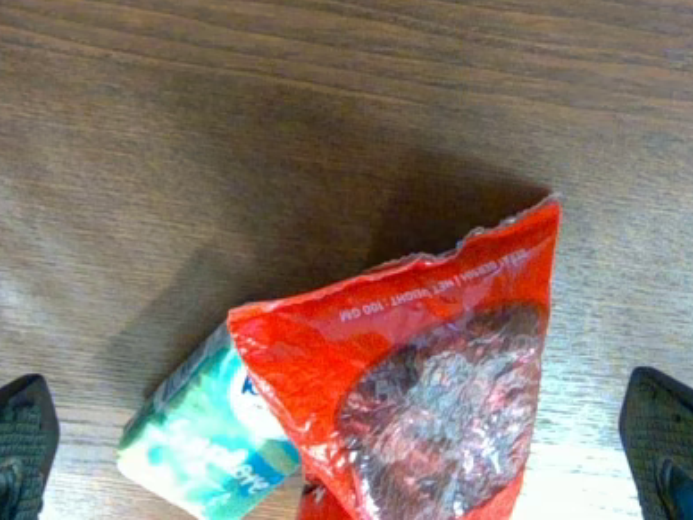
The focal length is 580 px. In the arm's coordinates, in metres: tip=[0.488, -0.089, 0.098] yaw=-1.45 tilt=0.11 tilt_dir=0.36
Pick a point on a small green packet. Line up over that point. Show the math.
Small green packet: at (208, 451)
Where the gripper would land: (348, 194)
Offset right in the picture ≈ -0.047 m
Offset up in the picture ≈ -0.085 m
Picture right, in the arm's axes = (cos(yaw), sin(yaw)) = (cos(-1.45), sin(-1.45)) = (0.121, -0.993)
Picture up, in the arm's axes = (-sin(yaw), cos(yaw)) = (0.993, 0.121)
Move = offset right × picture right + offset up × picture up = -0.047 × (0.121, -0.993) + (-0.085) × (0.993, 0.121) = (-0.090, 0.036) m
Goal = tip + move = (0.488, -0.089) + (-0.090, 0.036) = (0.398, -0.053) m
Length of the move = √((-0.090)² + 0.036²) = 0.097 m
Already lined up (within 0.02 m)? 0.097 ≥ 0.02, so no
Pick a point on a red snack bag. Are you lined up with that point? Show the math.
Red snack bag: at (390, 358)
Where the gripper would land: (348, 194)
Offset right in the picture ≈ 0.013 m
Offset up in the picture ≈ -0.030 m
Picture right, in the arm's axes = (cos(yaw), sin(yaw)) = (cos(-1.45), sin(-1.45)) = (0.121, -0.993)
Picture up, in the arm's axes = (-sin(yaw), cos(yaw)) = (0.993, 0.121)
Move = offset right × picture right + offset up × picture up = 0.013 × (0.121, -0.993) + (-0.030) × (0.993, 0.121) = (-0.028, -0.017) m
Goal = tip + move = (0.488, -0.089) + (-0.028, -0.017) = (0.460, -0.106) m
Length of the move = √((-0.028)² + (-0.017)²) = 0.033 m
Lined up (within 0.02 m)? 0.033 ≥ 0.02, so no
